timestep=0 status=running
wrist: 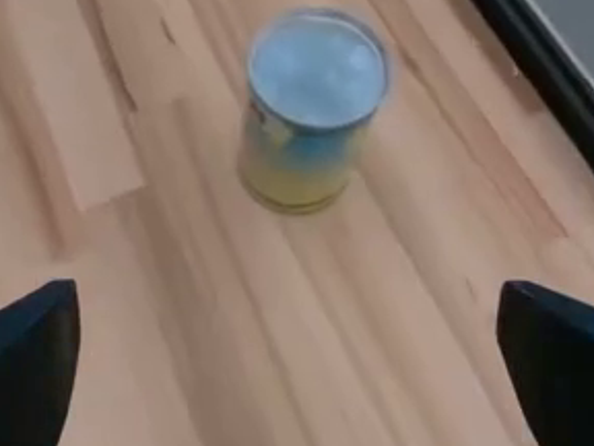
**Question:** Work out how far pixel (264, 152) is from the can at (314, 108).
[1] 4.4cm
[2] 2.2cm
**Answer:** [1]

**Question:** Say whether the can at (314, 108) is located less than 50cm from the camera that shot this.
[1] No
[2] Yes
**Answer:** [2]

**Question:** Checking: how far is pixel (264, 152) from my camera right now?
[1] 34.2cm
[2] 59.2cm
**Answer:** [1]

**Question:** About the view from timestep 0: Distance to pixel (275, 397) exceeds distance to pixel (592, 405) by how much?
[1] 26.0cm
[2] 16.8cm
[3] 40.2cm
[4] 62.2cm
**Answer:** [1]

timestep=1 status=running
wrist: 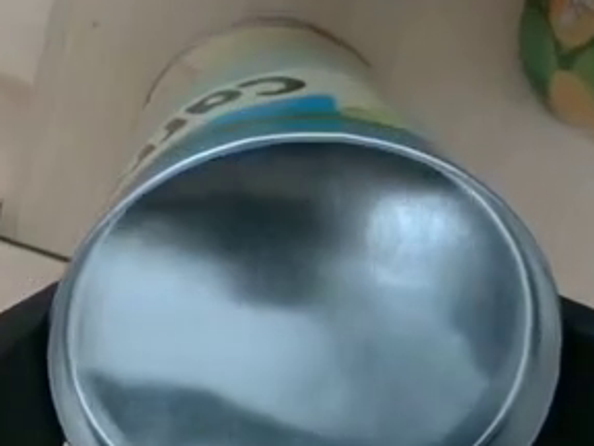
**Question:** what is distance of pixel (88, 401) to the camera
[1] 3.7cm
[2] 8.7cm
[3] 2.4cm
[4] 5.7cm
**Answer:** [2]

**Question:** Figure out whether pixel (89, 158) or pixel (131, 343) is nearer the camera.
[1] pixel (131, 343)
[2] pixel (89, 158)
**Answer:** [1]

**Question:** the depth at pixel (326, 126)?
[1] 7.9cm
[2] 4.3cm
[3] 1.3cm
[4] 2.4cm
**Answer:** [1]

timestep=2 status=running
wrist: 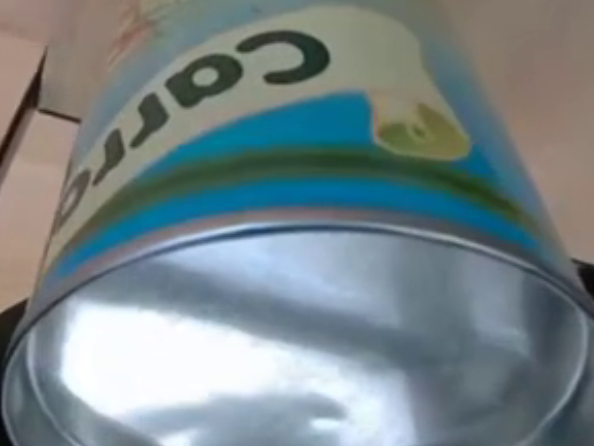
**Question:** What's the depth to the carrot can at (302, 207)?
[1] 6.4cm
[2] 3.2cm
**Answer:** [1]

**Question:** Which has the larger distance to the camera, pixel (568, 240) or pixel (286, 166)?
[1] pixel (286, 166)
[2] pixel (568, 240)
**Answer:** [2]

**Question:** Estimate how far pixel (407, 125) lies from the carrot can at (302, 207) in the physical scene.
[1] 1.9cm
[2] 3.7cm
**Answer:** [1]

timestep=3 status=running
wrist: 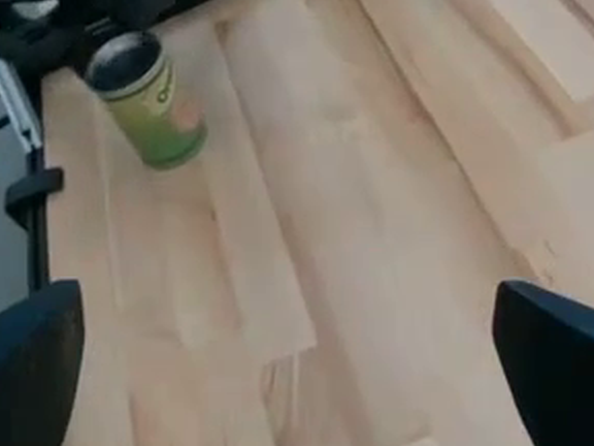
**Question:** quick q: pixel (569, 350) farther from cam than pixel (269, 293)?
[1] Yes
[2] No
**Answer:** [2]

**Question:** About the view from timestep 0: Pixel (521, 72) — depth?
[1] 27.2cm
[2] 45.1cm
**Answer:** [2]

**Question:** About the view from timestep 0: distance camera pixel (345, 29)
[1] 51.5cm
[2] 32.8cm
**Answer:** [2]

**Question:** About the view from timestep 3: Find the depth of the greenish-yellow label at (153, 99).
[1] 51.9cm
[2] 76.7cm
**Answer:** [1]

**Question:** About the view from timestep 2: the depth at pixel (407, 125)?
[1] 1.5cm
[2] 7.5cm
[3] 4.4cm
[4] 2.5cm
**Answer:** [2]

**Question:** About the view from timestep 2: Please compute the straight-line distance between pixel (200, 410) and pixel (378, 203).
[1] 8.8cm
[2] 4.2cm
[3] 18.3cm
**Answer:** [2]

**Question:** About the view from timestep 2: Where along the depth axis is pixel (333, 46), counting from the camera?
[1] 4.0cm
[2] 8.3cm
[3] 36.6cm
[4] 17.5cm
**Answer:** [2]

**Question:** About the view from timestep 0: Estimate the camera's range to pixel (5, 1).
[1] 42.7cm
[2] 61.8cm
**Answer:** [1]

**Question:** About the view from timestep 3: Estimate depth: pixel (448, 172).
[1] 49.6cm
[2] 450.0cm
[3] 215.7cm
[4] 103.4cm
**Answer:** [1]

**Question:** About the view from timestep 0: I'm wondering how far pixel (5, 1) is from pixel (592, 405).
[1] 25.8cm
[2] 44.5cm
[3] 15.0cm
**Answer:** [2]

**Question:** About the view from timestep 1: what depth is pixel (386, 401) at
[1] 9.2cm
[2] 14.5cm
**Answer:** [1]

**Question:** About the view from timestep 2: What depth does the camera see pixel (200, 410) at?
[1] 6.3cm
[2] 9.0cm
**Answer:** [2]

